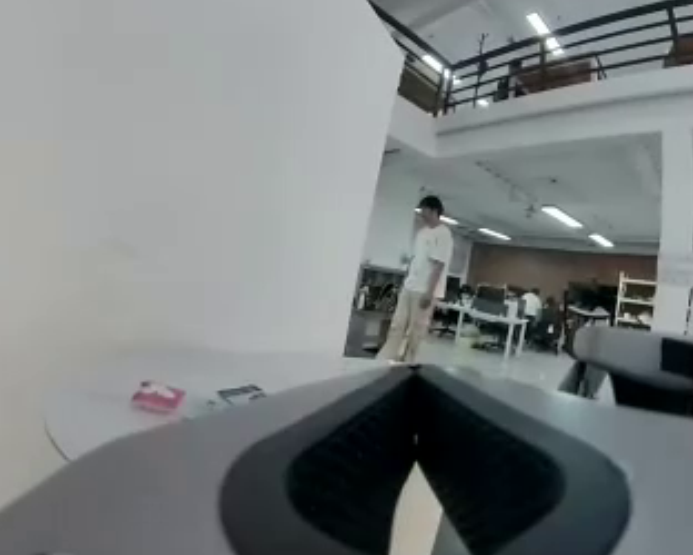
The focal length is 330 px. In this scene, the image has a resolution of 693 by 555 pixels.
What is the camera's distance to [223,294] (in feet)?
3.441

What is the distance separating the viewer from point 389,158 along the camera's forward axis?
4173 mm

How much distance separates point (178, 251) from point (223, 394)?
0.424m

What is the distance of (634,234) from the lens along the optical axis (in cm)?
450.7

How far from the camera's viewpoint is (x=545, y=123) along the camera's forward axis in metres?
2.320

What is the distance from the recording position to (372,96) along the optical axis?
120.5 cm

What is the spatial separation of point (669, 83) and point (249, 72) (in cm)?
266.8

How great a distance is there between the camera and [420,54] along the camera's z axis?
356.4 centimetres

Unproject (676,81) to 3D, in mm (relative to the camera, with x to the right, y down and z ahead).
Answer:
(2245, -1283, 1355)

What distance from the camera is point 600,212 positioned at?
412.0 cm

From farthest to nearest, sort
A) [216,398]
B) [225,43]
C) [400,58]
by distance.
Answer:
[400,58]
[225,43]
[216,398]

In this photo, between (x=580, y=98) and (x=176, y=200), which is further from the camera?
(x=580, y=98)

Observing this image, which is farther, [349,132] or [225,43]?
[349,132]

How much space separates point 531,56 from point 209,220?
342.3 cm

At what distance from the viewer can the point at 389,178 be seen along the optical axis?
4605mm

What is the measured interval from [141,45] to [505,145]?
283.3 centimetres

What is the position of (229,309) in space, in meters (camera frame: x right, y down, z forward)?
(-0.364, 0.105, 1.068)

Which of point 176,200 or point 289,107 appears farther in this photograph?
point 289,107

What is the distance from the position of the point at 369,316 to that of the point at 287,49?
3.593 metres

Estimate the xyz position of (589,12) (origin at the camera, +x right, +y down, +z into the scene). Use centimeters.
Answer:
(397.3, -438.7, 355.1)

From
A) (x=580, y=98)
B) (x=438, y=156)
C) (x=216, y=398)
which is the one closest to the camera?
(x=216, y=398)

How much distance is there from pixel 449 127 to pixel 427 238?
1.218 meters

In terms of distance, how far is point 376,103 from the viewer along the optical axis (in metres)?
1.221
